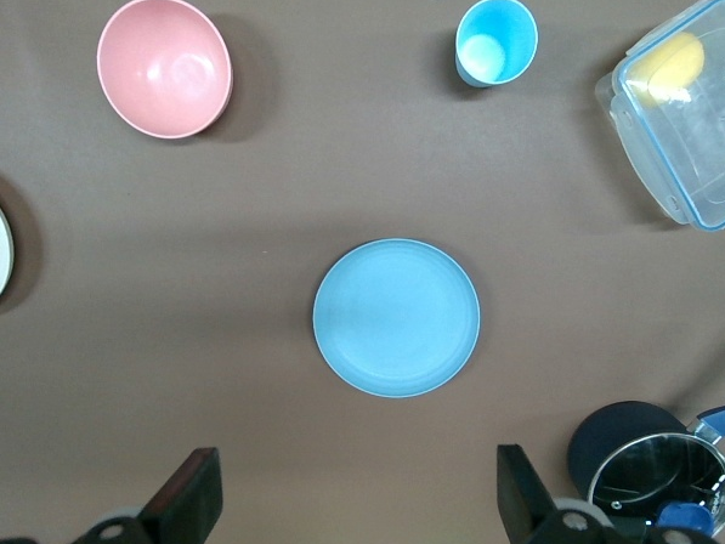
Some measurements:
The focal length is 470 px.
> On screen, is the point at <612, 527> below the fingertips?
Yes.
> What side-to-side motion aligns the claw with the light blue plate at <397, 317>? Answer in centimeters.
It comes to 2.2 cm right.
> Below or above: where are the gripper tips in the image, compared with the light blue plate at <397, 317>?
The gripper tips appear below the light blue plate at <397, 317> in the image.
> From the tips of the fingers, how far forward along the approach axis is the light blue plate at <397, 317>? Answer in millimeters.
That'd be 422 mm.
